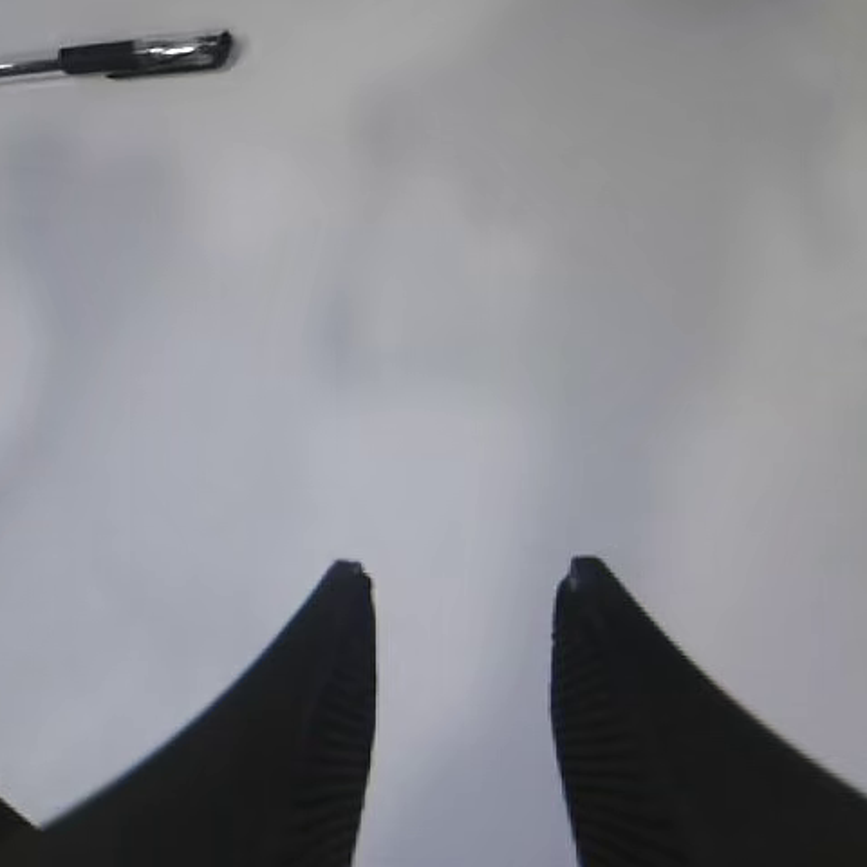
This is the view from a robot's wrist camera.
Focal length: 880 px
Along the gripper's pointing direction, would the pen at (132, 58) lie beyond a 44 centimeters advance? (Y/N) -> N
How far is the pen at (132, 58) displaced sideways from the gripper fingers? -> 0.121 meters left
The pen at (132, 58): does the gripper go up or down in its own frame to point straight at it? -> up
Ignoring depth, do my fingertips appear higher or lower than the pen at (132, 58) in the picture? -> lower
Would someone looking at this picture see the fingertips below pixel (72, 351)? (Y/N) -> Y
